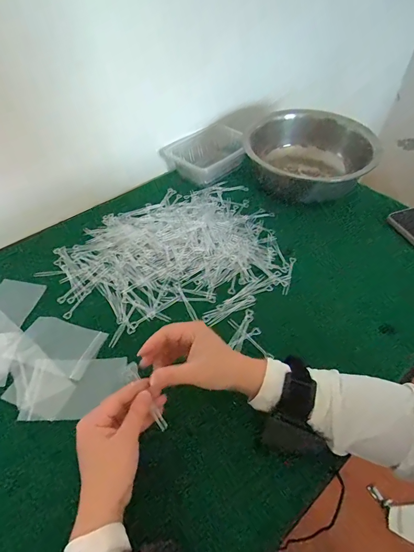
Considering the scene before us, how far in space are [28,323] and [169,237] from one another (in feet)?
0.863

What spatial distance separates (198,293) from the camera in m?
0.526

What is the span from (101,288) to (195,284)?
15.3cm

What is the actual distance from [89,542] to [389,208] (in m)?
0.683

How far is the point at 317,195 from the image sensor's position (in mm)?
612

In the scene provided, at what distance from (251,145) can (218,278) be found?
29.5 centimetres

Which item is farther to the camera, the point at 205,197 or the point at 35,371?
the point at 205,197

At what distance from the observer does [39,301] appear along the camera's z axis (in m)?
0.516

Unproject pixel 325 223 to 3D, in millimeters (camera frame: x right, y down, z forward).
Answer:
(234, -104, 650)

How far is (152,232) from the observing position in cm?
59.7

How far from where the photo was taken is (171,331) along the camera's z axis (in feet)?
1.250

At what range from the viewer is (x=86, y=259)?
576 mm

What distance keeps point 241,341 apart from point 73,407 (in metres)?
0.232

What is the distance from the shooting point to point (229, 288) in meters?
0.536

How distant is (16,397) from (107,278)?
8.36 inches

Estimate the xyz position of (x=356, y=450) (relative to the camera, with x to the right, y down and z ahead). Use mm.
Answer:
(162, 189, 355)

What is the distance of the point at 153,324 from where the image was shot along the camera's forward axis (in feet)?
1.609

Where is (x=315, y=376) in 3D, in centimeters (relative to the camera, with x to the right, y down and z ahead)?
(12.3, 11.4, 37.2)

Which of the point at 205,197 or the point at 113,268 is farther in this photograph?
the point at 205,197

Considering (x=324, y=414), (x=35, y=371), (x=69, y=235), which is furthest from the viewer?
(x=69, y=235)

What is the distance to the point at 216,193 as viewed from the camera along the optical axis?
0.687 m

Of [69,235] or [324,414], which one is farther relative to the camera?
[69,235]

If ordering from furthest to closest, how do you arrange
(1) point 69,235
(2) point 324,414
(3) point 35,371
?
(1) point 69,235 > (3) point 35,371 > (2) point 324,414
